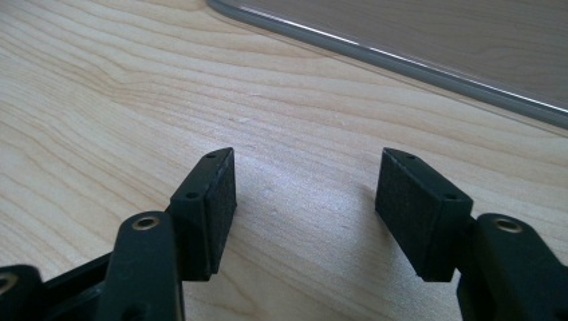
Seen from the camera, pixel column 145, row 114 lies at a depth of 13 cm.
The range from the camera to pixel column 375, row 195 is 11 cm.
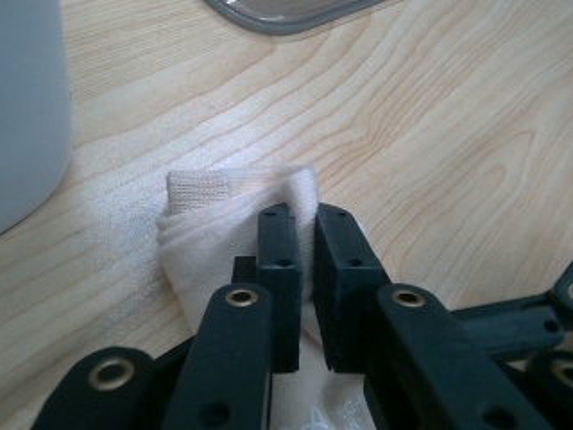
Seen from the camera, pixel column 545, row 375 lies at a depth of 6 cm.
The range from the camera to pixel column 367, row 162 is 18 cm.
